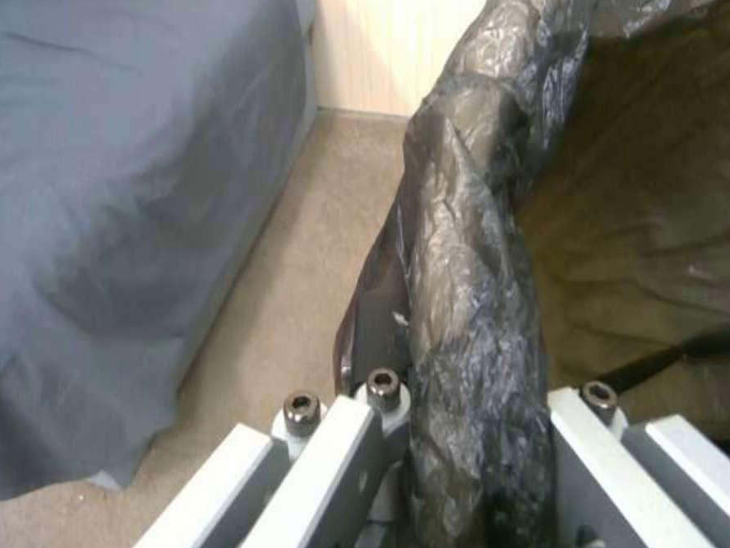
Compute the depth of the surface at <196, 174> in camera coordinates.
1: 20.4 inches
2: 9.5 inches
3: 13.9 inches
Answer: 1
The surface at <144, 70> and the surface at <58, 31>: which is further from the camera?
1: the surface at <58, 31>
2: the surface at <144, 70>
Answer: 1
How far away does the surface at <12, 108> sit from the point where this was shot?
1: 37.4 inches
2: 20.0 inches
Answer: 2
what is distance of the surface at <232, 164> to the camera
1: 23.2 inches
2: 11.3 inches
Answer: 1
